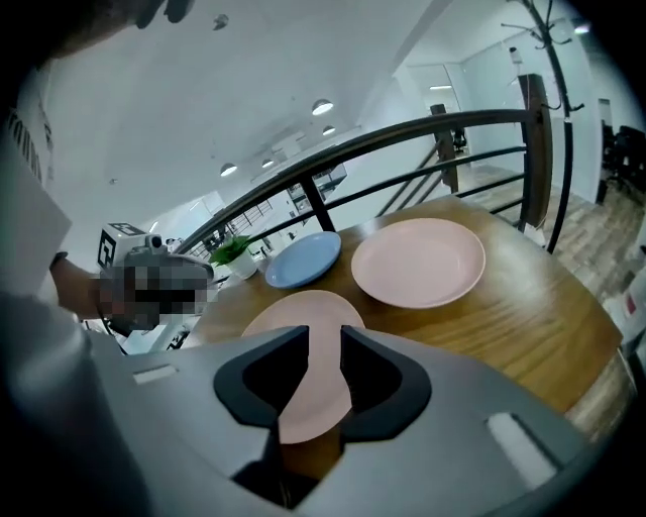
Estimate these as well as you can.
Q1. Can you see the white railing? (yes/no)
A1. no

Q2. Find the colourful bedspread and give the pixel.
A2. no colourful bedspread in this image

Q3. From this vantage point, how far off is pixel <287, 200>? Measure in cm.
A3. 744.3

